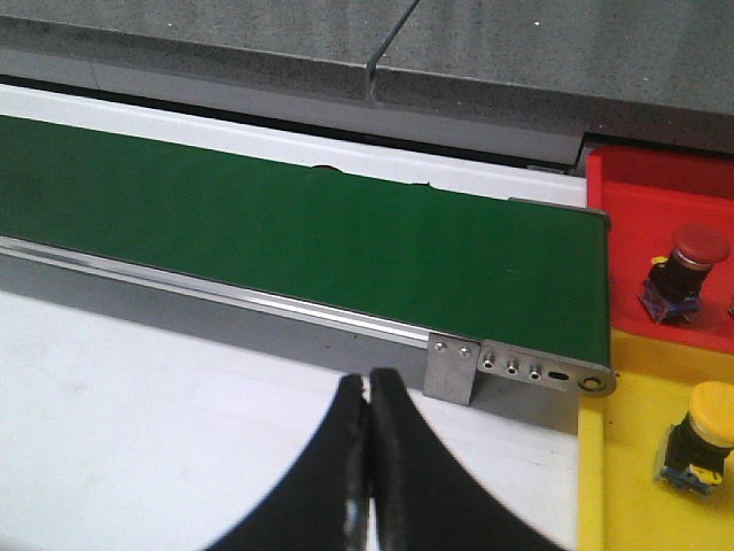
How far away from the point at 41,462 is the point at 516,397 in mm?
322

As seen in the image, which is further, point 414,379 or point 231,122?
point 231,122

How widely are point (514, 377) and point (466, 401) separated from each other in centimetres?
5.3

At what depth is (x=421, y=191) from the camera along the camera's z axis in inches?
18.33

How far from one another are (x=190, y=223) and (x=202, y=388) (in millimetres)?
126

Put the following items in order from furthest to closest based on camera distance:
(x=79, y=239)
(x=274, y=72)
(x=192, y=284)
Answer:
(x=274, y=72) > (x=79, y=239) > (x=192, y=284)

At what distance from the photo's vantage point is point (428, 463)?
0.257 feet

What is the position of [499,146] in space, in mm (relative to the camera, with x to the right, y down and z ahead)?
(147, -125, 612)

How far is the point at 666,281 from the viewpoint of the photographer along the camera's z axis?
42.8 cm

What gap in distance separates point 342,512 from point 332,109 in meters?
0.608

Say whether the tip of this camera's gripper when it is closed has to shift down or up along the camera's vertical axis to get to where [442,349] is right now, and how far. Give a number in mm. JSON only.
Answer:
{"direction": "down", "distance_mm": 24}

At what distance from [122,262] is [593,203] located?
1.327 ft

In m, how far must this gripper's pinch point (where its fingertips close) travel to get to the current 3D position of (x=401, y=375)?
0.308

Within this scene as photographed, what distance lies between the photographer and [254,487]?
35.9 cm

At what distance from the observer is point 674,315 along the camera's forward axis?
1.425ft

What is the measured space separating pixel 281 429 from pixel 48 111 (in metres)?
0.541

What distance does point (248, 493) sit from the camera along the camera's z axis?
1.171 feet

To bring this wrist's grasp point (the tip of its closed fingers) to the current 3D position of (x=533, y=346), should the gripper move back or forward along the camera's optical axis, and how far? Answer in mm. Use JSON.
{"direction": "forward", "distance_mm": 232}

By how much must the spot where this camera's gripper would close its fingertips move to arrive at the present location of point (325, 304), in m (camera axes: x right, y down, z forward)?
(-0.028, -0.004, 0.259)

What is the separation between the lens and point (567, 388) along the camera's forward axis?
350 millimetres

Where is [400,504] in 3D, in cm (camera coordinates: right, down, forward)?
(0.5, 3.0, 7.0)

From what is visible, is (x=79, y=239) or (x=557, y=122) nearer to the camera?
(x=79, y=239)

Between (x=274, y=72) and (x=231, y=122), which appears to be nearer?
(x=274, y=72)

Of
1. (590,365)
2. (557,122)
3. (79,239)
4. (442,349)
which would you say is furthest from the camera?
(557,122)

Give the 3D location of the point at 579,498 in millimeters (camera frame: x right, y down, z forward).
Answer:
(124, 135, 327)

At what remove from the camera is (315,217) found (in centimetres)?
44.3

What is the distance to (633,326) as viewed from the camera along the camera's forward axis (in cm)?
40.8
